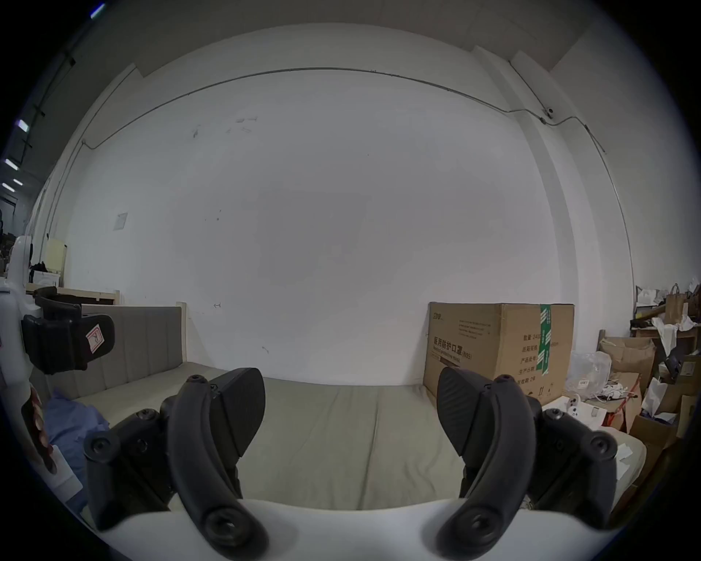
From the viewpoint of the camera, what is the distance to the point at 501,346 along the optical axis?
0.535 meters

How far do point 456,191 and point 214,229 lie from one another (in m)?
1.631

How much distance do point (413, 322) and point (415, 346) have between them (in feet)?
0.472

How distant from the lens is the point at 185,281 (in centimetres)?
107.3

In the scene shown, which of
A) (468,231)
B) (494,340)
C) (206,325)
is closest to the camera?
(494,340)

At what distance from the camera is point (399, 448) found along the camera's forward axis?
0.508 m

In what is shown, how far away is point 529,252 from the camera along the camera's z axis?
119.5 cm

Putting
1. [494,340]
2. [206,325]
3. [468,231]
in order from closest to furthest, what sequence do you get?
[494,340]
[206,325]
[468,231]

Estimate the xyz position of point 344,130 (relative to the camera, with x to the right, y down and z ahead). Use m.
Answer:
(-0.043, -1.075, 1.238)

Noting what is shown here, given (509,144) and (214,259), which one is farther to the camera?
(509,144)

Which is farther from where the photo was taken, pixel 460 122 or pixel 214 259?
pixel 460 122

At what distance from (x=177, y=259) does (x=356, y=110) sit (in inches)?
67.39

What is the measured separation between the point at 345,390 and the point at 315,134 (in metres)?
1.650

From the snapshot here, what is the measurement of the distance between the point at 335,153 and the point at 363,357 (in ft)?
4.231

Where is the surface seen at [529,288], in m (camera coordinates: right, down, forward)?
(1.349, 0.056, 1.176)

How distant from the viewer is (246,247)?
1124mm

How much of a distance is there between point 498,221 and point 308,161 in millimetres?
1392

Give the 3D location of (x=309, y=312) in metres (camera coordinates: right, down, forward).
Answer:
(-0.223, 0.171, 1.115)

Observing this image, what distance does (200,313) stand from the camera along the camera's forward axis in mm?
1064

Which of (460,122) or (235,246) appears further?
(460,122)

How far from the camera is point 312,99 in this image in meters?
1.263

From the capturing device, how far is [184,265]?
42.61 inches

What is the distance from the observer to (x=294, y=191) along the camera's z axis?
3.855 feet
